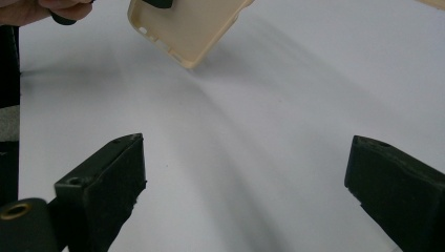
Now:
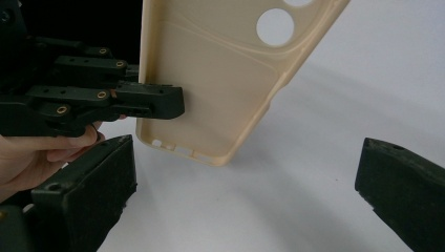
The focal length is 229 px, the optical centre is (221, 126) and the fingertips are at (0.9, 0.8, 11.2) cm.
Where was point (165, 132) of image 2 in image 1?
[151, 22]
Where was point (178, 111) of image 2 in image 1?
[168, 3]
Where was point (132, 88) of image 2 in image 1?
out of view
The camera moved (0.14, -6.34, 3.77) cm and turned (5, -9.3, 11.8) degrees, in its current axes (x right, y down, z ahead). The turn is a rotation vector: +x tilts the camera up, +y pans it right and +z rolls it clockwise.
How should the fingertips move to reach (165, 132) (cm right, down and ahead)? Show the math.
Same point in image 1: (151, 22)
Lens distortion: small
With the camera's turn undone = (151, 22) rotated by (-5, 9.3, -11.8) degrees = (175, 60)
Shift in y = 60 - 132 = -72 px
Pixels from centre = 60 - 126 = -66 px
Depth = (focal length * move down - pixels from centre * move ahead) / shift = (229 * (-6.34) - (-66) * 3.77) / (-72) = (-1451.86 - (-248.82)) / (-72) = -1203.04 / (-72) = 16.7 cm
Right of the camera = (x - centre x) * depth / focal length = (165 - 221) * 16.7 / 229 = -4.1 cm
Down from the camera = (y - centre y) * depth / focal length = (132 - 126) * 16.7 / 229 = 0.4 cm
From the fingertips = (right, down, depth) - fingertips = (-4.1, 0.4, 16.7) - (0.9, 0.8, 11.2) = (-5.0, -0.4, 5.5) cm
Is that point where the fingertips would close? no
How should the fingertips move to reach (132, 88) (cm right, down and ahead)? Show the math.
Same point in image 1: out of view, so can't triangulate
Depth ≈ 13.4 cm
Right of the camera = (x - centre x) * depth / focal length = (132 - 221) * 13.4 / 229 = -5.2 cm
Down from the camera = (y - centre y) * depth / focal length = (88 - 126) * 13.4 / 229 = -2.2 cm
From the fingertips = (right, down, depth) - fingertips = (-5.2, -2.2, 13.4) - (0.9, 0.8, 11.2) = (-6.1, -3.0, 2.2) cm
Is that point where the fingertips would close? no
